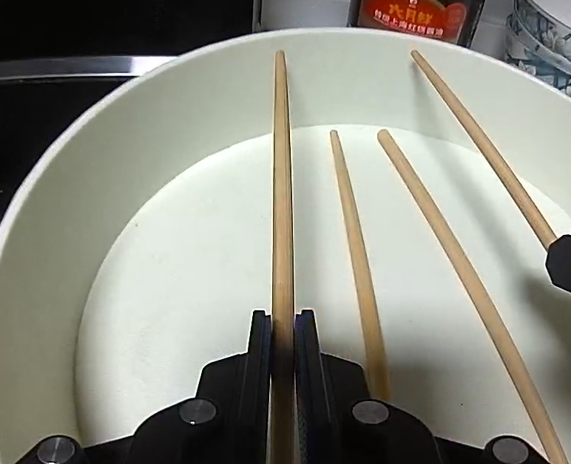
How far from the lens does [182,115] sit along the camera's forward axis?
201mm

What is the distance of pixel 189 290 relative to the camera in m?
0.180

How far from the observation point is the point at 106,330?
0.539ft

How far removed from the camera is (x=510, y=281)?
0.194m

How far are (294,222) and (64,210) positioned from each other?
10.1cm

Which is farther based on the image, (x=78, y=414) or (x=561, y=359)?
(x=561, y=359)

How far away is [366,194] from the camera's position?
22.0cm

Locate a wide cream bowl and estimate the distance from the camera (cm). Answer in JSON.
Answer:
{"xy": [46, 174], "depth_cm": 14.0}

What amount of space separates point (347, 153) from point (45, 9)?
25.9 centimetres

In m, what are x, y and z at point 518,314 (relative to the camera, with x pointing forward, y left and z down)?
(0.183, -0.104, 0.038)

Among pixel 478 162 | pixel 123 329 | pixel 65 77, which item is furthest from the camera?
pixel 65 77

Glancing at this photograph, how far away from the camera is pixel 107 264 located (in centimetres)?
18.3

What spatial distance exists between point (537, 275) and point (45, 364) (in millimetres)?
215

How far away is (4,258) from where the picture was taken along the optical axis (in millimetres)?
118

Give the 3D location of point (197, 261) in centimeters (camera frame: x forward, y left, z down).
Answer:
(19.0, 3.7, 1.3)

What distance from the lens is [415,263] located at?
197 millimetres

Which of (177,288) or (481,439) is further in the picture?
(177,288)
